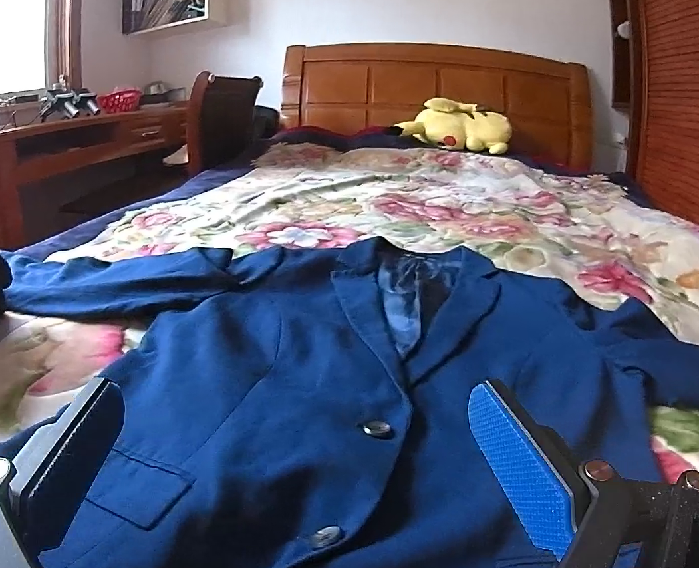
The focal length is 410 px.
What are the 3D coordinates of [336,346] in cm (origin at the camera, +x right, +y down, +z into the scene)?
(-1.1, 5.6, 36.0)

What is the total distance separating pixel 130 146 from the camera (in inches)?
55.52

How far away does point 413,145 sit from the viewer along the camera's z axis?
1490 millimetres

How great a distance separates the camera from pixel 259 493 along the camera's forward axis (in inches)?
8.03

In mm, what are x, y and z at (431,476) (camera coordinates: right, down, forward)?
(55, 122, 238)

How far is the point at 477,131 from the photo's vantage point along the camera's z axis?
1451mm

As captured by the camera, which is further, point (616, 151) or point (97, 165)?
point (616, 151)

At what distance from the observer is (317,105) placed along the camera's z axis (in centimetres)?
174.2

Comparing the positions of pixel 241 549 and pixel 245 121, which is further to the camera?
pixel 245 121

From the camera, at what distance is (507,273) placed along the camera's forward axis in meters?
0.510

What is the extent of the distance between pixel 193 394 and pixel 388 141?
1.383 metres

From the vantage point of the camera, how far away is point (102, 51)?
1518 mm

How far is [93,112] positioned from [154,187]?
0.483 m

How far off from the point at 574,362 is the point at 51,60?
6.968 feet

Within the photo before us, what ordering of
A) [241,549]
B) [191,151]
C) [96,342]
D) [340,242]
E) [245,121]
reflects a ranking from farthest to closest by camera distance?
[245,121]
[191,151]
[340,242]
[96,342]
[241,549]

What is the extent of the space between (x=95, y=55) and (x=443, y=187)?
174.2 cm

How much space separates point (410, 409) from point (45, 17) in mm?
2112

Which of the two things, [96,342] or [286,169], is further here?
[286,169]

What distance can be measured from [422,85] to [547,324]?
153.8 cm

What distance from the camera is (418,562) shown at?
169 millimetres

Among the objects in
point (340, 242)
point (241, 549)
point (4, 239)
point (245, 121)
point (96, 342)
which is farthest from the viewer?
point (245, 121)

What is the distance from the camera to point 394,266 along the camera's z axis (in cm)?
55.6

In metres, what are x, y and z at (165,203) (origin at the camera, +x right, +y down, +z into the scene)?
(-0.423, -0.187, 0.867)
